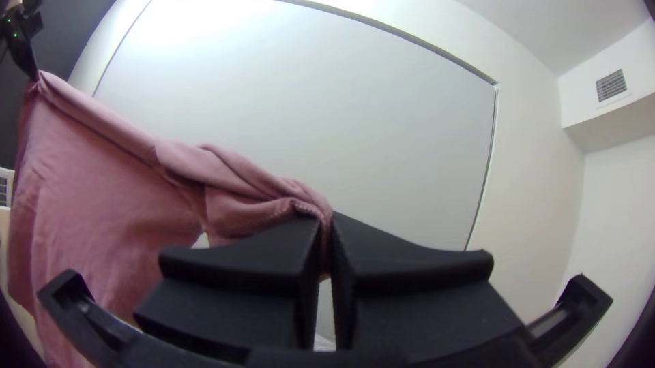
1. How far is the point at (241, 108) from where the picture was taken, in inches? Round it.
28 in.
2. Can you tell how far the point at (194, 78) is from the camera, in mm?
722 mm.
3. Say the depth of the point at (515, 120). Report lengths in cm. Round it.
79 cm.
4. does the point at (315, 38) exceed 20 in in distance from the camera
Yes.
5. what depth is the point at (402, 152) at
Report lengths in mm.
737 mm.
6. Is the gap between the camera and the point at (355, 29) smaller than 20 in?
No.
